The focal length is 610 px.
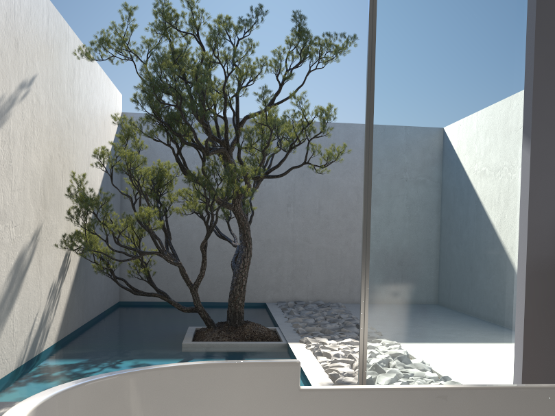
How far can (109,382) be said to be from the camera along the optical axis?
1396mm

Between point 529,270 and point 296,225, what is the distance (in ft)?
19.7

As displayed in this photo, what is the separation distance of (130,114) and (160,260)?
2164mm

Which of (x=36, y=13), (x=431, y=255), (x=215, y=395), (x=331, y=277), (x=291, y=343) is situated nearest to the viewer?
(x=215, y=395)

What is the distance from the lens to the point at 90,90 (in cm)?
702

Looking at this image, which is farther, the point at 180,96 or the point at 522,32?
the point at 180,96

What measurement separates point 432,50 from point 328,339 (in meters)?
3.38

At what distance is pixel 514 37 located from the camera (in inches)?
135

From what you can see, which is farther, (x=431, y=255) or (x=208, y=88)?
(x=208, y=88)

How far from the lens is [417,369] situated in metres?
3.31

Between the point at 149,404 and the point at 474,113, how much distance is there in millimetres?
2595

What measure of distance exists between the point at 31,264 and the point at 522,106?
3.80 metres

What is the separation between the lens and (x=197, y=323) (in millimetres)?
7259

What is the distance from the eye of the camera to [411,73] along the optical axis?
3376 millimetres

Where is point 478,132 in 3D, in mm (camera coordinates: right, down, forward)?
(1126, -422, 3395)

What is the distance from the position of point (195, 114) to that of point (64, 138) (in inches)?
62.5

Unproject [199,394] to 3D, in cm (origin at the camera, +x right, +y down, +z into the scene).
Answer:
(-20, 48, 154)

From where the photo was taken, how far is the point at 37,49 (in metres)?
5.08

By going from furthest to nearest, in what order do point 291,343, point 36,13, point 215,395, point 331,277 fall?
1. point 331,277
2. point 291,343
3. point 36,13
4. point 215,395

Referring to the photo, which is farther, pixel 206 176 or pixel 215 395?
pixel 206 176

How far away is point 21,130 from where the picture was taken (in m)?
4.69

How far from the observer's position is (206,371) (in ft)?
5.08

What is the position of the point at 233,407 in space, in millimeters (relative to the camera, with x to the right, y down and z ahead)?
(-115, 521, 1555)
